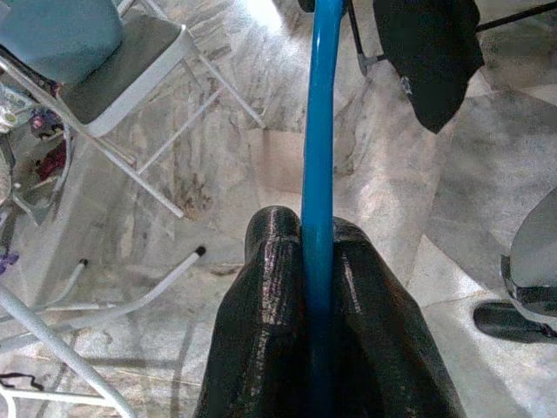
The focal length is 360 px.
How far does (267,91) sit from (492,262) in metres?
0.896

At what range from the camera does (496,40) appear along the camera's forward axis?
97.8 cm

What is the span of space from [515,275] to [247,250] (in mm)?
391

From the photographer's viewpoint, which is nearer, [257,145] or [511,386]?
[511,386]

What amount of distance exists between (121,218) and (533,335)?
119.5 centimetres

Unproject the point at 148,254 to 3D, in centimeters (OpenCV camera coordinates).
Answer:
(-41.4, 14.2, 110.5)

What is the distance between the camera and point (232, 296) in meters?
0.064

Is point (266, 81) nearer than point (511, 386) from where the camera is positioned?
No

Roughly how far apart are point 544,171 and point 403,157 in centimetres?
30.6

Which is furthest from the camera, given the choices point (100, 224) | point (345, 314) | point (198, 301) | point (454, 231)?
point (100, 224)

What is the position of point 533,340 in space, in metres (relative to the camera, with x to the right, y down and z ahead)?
(0.450, 0.234, 0.627)

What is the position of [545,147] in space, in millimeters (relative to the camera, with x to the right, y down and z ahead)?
(602, -141, 799)

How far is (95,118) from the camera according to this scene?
847 millimetres

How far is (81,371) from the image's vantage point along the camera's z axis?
2.245 ft

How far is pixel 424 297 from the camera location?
748 millimetres

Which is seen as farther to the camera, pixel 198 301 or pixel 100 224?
pixel 100 224

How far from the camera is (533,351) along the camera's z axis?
63.2 cm

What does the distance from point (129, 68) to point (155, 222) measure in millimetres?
483

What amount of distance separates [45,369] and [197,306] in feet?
1.736

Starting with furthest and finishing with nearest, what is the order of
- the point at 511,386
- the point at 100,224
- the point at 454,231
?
the point at 100,224 → the point at 454,231 → the point at 511,386

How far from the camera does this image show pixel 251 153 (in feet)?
3.756

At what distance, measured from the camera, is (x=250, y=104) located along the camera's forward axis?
49.95 inches

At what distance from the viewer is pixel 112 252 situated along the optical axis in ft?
3.848
